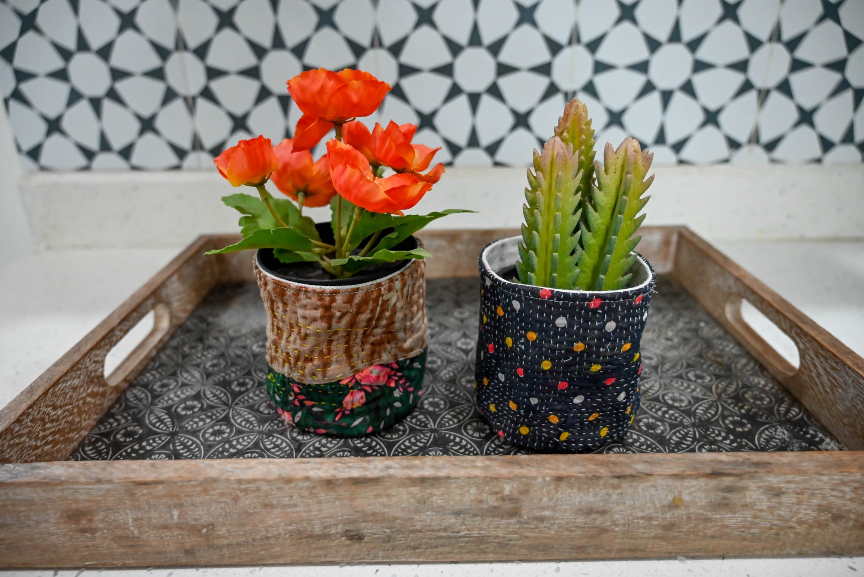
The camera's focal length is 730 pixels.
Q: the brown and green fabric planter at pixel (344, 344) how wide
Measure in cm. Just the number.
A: 11.5
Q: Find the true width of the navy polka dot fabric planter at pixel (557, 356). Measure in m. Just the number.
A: 0.098
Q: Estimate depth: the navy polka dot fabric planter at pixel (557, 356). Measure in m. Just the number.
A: 0.379
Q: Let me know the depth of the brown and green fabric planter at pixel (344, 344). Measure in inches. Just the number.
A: 15.7
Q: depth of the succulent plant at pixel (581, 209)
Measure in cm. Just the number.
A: 38.9
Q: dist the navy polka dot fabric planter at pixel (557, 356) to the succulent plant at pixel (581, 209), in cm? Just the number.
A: 7.9
